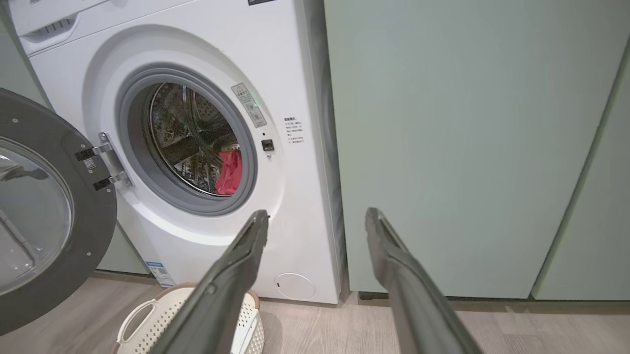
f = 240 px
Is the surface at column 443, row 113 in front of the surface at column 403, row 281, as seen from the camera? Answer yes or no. no
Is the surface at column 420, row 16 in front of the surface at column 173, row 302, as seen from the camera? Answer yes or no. yes
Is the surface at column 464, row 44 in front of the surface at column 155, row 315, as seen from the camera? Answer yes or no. yes
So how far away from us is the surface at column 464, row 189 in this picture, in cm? 43.3
